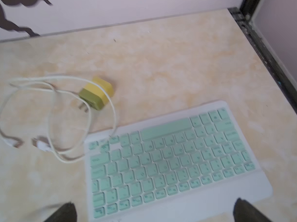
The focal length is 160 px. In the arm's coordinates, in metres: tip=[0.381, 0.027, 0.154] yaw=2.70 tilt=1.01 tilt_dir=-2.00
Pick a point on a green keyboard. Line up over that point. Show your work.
Green keyboard: at (168, 164)
Going straight down, the gripper lands at: (157, 218)
Gap right in the image ≈ 0.018 m
Gap up in the image ≈ 0.066 m
Image right, in the arm's axes = (cos(yaw), sin(yaw)) = (cos(2.70), sin(2.70)) = (-0.904, 0.427)
Image up, in the arm's axes = (-sin(yaw), cos(yaw)) = (-0.427, -0.904)
Move = gap right × image right + gap up × image up = 0.018 × (-0.904, 0.427) + 0.066 × (-0.427, -0.904) = (-0.044, -0.052) m
Goal = tip + move = (0.381, 0.027) + (-0.044, -0.052) = (0.337, -0.025) m
Distance to move = √((-0.044)² + (-0.052)²) = 0.068 m
Lined up before moving (within 0.02 m)? 0.068 ≥ 0.02, so no
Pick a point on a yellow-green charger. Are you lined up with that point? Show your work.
Yellow-green charger: at (97, 96)
Going straight down, the gripper lands at: (157, 218)
Gap right in the image ≈ -0.102 m
Gap up in the image ≈ 0.170 m
Image right, in the arm's axes = (cos(yaw), sin(yaw)) = (cos(2.70), sin(2.70)) = (-0.904, 0.427)
Image up, in the arm's axes = (-sin(yaw), cos(yaw)) = (-0.427, -0.904)
Move = gap right × image right + gap up × image up = -0.102 × (-0.904, 0.427) + 0.170 × (-0.427, -0.904) = (0.020, -0.197) m
Goal = tip + move = (0.381, 0.027) + (0.020, -0.197) = (0.401, -0.170) m
Distance to move = √(0.020² + (-0.197)²) = 0.198 m
Lined up (within 0.02 m)? 0.198 ≥ 0.02, so no
